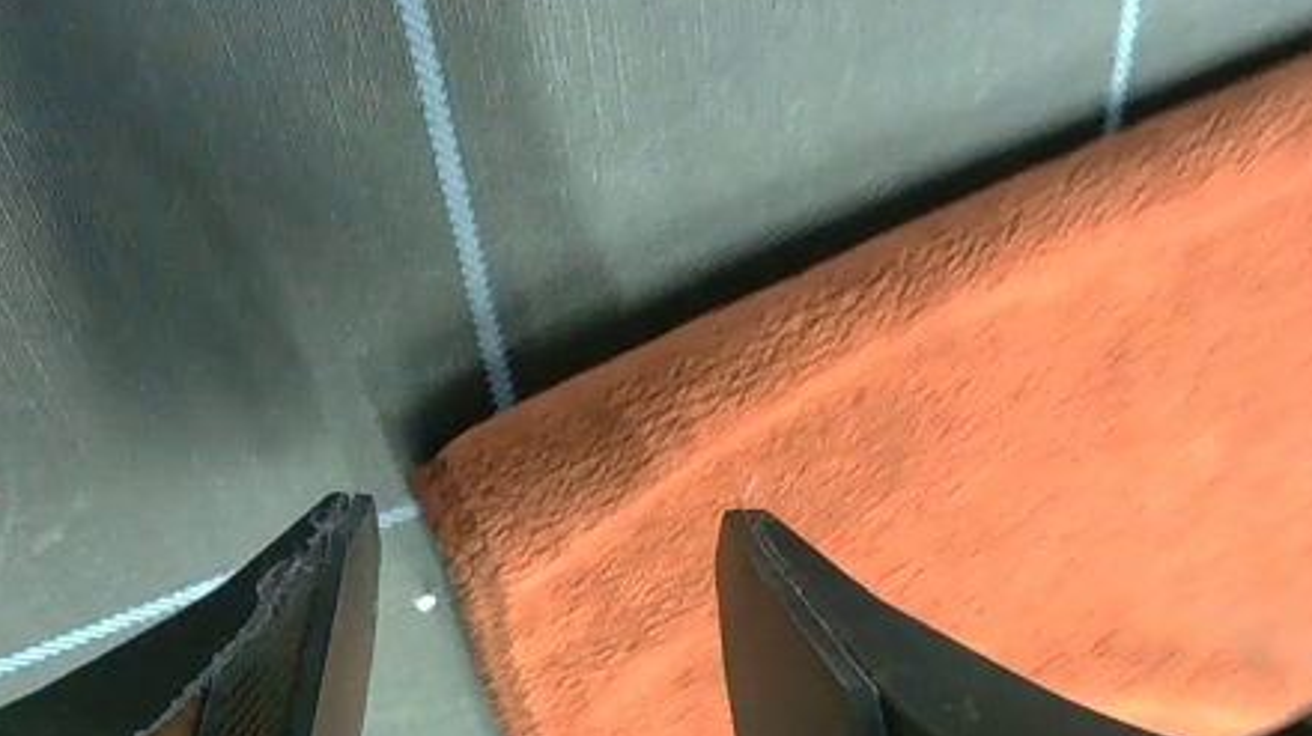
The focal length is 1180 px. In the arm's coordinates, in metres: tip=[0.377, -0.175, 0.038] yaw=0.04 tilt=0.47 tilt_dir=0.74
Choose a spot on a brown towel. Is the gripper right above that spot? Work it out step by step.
Brown towel: pixel (1155, 418)
Where the gripper would land: (506, 449)
Error right in the image ~ 0.130 m
Error up in the image ~ -0.031 m, ignoring height (the point only appears above the landing spot because of the viewpoint)
Image right, in the arm's axes = (cos(yaw), sin(yaw)) = (cos(0.04), sin(0.04)) = (0.999, 0.040)
Image up, in the arm's axes = (-sin(yaw), cos(yaw)) = (-0.040, 0.999)
Move = error right * image right + error up * image up = 0.130 * (0.999, 0.040) + (-0.031) * (-0.040, 0.999) = (0.131, -0.026) m
Goal = tip + move = (0.377, -0.175) + (0.131, -0.026) = (0.508, -0.201) m
Length of the move = sqrt(0.131**2 + (-0.026)**2) = 0.134 m
Lined up (within 0.02 m)? 0.134 >= 0.02, so no
